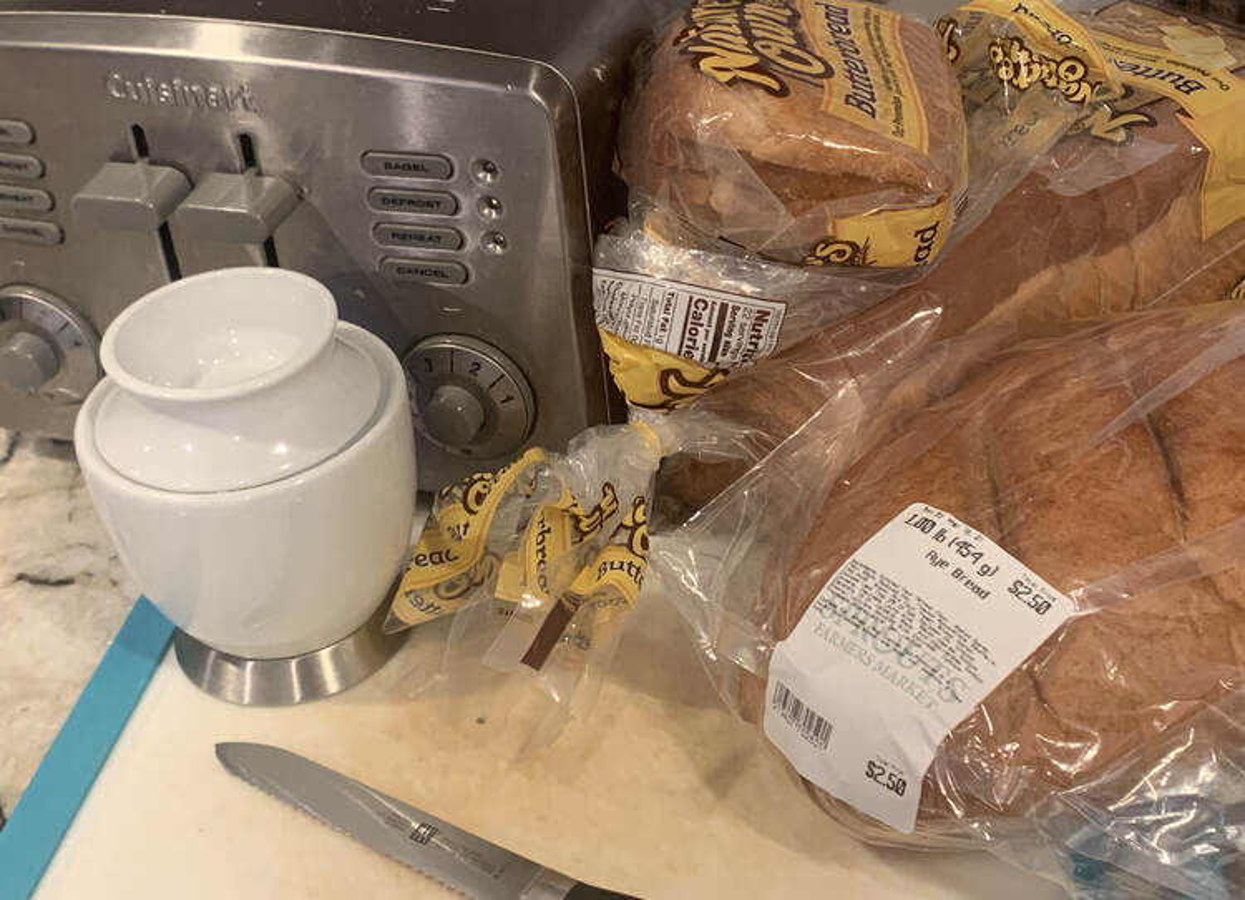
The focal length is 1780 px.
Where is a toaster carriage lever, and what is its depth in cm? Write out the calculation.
Position in the image: (236, 208)
Opposite edges: (173, 220), (297, 196)
Span in the image = sqrt((297 - 173)**2 + (220 - 196)**2) = 126 px
True span ~ 4.3 cm
Distance from the camera = focal length * true span / span in the image = 1780 * 4.3 / 126 = 60.7 cm
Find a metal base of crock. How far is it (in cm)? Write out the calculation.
Position in the image: (289, 668)
Opposite edges: (186, 676), (400, 646)
Span in the image = sqrt((400 - 186)**2 + (676 - 646)**2) = 216 px
True span ~ 7.6 cm
Distance from the camera = focal length * true span / span in the image = 1780 * 7.6 / 216 = 62.6 cm
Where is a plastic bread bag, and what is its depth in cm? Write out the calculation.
Position in the image: (538, 565)
Opposite edges: (465, 675), (628, 425)
Span in the image = sqrt((628 - 465)**2 + (675 - 425)**2) = 298 px
True span ~ 10.4 cm
Distance from the camera = focal length * true span / span in the image = 1780 * 10.4 / 298 = 62.1 cm
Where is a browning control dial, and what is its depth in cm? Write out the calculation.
Position in the image: (468, 396)
Opposite edges: (414, 347), (522, 444)
Span in the image = sqrt((522 - 414)**2 + (444 - 347)**2) = 145 px
True span ~ 5.3 cm
Distance from the camera = focal length * true span / span in the image = 1780 * 5.3 / 145 = 65.1 cm
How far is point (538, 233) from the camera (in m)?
0.603
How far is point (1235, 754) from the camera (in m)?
0.525
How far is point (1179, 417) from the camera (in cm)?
56.2
